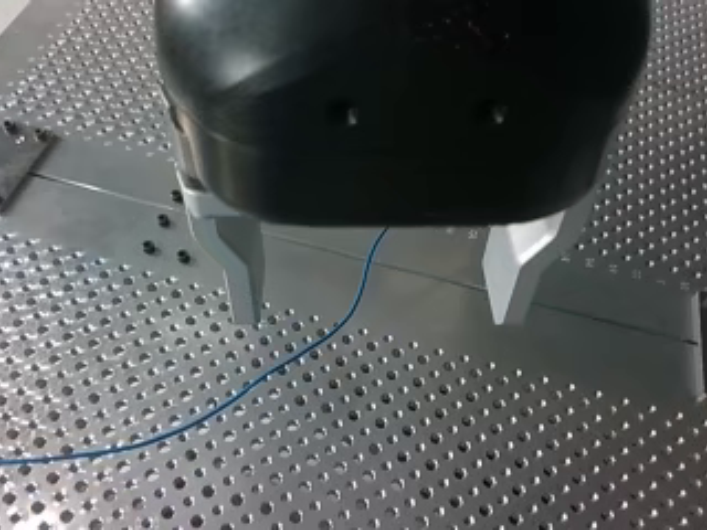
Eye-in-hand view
**Question:** the surface at column 339, row 411 further from lens than the surface at column 294, row 239
(1) No
(2) Yes
**Answer:** 1

**Question:** Depth to the surface at column 688, row 274, please.
(1) 1255 mm
(2) 584 mm
(3) 272 mm
**Answer:** 2

**Question:** Quick one: depth of the surface at column 3, row 305?
(1) 503 mm
(2) 1549 mm
(3) 882 mm
(4) 2719 mm
**Answer:** 1

